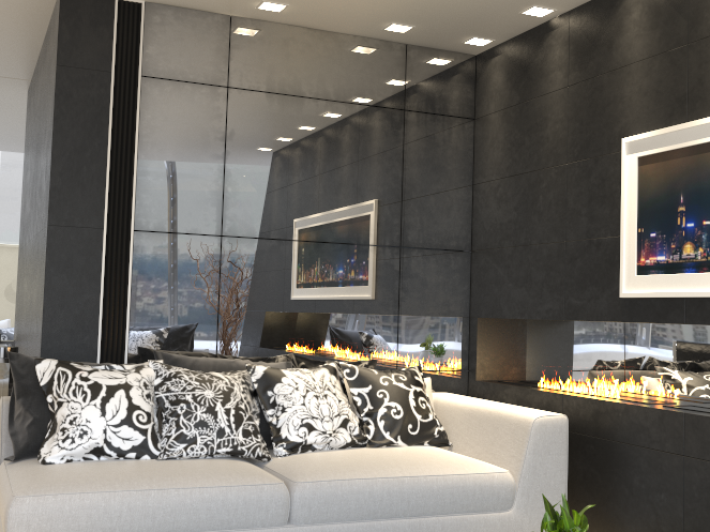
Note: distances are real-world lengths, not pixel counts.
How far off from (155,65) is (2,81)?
272cm

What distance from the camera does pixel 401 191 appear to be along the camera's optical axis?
19.7ft

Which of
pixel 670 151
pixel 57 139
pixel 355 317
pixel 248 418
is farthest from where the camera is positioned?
pixel 355 317

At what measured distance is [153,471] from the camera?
166 inches

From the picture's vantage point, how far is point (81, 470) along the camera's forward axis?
13.7ft

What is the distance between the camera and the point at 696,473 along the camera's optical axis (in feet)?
13.7

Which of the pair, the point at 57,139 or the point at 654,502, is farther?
the point at 57,139

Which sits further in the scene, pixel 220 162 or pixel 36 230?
pixel 36 230

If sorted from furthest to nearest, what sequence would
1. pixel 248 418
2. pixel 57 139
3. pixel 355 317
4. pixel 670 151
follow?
pixel 355 317 → pixel 57 139 → pixel 248 418 → pixel 670 151

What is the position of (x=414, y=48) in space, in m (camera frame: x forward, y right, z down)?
(6.08, 0.39, -1.40)

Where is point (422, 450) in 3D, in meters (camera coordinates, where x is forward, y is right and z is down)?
(5.01, 0.36, 0.97)

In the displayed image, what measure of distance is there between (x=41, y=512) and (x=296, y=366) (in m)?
2.11

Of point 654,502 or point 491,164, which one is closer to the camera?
point 654,502

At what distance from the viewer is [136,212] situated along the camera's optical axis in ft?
17.7

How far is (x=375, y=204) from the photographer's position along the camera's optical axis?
19.5 feet

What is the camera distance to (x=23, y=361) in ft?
15.7

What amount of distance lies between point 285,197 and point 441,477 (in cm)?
204

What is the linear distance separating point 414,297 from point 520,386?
0.90 m

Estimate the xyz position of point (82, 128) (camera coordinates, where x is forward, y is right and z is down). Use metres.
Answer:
(5.30, -1.49, -0.75)

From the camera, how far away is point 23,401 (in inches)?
183

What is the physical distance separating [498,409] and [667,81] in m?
1.90

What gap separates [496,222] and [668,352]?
145cm

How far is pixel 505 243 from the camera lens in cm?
578
